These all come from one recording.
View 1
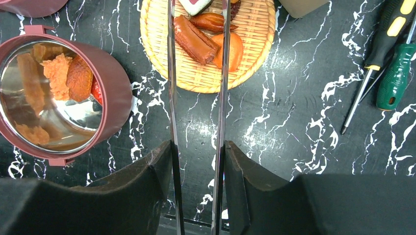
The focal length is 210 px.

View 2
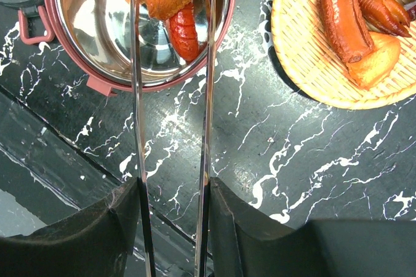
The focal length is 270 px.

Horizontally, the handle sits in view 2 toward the left.
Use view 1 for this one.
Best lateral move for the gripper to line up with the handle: right.
